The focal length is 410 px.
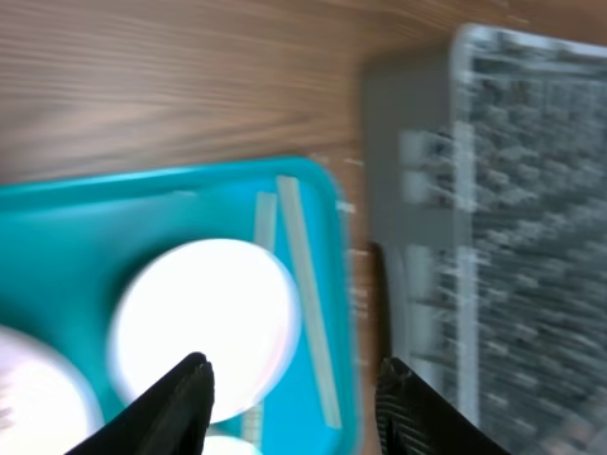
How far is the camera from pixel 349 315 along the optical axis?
371 mm

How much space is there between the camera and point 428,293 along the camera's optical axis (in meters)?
0.357

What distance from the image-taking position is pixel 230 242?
258 millimetres

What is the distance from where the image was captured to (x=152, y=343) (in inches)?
9.93

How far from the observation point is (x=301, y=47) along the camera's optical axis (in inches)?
13.18

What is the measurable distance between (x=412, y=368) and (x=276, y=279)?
18.0 centimetres

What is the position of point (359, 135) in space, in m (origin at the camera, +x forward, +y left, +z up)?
(0.378, -0.051, 0.084)

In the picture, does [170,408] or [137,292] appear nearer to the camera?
[170,408]

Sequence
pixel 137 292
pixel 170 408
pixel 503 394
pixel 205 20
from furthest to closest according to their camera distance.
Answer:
pixel 503 394 → pixel 205 20 → pixel 137 292 → pixel 170 408

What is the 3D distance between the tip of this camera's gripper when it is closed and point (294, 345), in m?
0.266

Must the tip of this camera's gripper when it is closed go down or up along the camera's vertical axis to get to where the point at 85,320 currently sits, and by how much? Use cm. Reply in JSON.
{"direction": "down", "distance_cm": 2.5}

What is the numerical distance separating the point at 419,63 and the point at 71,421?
0.348 metres

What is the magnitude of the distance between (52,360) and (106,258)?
0.219 ft

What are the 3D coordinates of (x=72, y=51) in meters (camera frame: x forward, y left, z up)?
(0.244, 0.140, 0.107)

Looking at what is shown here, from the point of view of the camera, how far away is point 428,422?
2.53 inches

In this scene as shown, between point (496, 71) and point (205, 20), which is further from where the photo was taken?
point (496, 71)

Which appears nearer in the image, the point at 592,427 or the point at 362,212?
the point at 362,212

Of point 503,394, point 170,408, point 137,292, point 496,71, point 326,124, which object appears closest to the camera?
point 170,408

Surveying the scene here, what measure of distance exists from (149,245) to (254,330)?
0.327ft

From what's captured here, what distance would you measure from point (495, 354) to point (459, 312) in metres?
0.216

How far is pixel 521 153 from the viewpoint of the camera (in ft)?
1.665

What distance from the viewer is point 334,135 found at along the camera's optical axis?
1.187 ft

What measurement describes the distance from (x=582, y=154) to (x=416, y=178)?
0.389 metres

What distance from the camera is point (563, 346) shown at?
582 mm

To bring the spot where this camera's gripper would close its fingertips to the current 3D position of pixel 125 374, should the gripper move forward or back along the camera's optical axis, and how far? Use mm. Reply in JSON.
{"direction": "forward", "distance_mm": 134}

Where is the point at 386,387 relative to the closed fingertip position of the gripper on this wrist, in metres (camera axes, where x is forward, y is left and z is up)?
(-0.007, -0.021, -0.001)

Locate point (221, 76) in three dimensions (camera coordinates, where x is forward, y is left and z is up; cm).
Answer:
(29.9, 6.0, 11.0)
